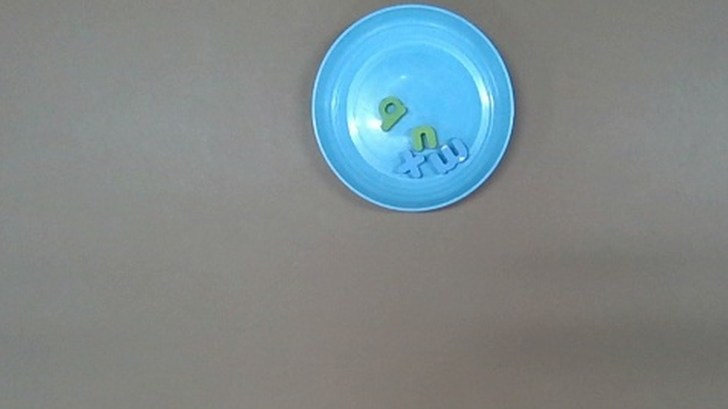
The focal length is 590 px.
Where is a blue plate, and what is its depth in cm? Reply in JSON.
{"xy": [379, 66], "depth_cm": 59.2}
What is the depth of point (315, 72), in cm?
60.0
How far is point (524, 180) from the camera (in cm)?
61.9
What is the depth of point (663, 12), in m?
0.597
